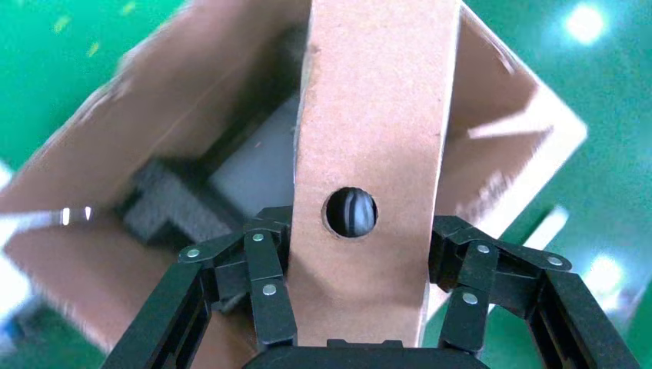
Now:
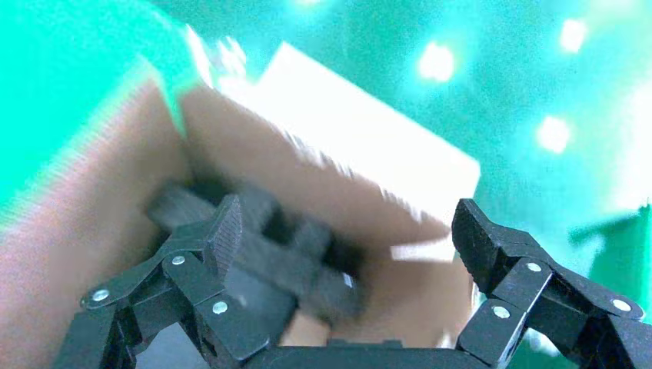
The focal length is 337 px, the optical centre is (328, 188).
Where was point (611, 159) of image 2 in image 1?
out of view
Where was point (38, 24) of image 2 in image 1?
out of view
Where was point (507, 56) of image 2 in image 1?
out of view
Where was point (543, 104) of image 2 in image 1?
out of view
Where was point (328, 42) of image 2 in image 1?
out of view
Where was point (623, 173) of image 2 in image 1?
out of view
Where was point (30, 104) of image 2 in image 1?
out of view
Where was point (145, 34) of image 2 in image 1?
out of view
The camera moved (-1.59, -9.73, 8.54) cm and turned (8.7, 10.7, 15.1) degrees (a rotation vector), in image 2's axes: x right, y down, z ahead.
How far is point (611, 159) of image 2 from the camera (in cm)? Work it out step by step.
Match in image 1: out of view, so can't triangulate
Depth by eye ≈ 57.6 cm
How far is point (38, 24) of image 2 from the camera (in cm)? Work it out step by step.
Match in image 1: out of view, so can't triangulate
Depth by eye ≈ 38.5 cm
